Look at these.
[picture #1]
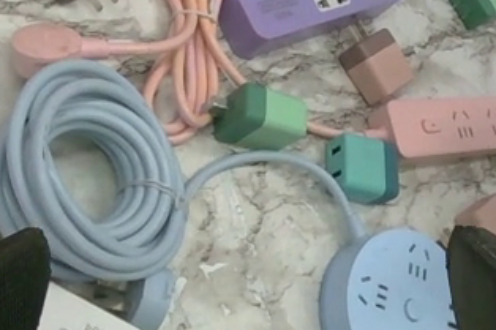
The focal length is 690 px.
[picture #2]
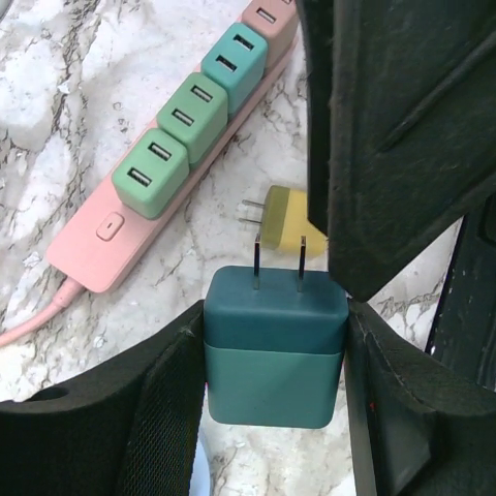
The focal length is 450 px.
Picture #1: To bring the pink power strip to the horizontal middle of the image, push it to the left.
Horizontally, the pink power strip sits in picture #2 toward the left.
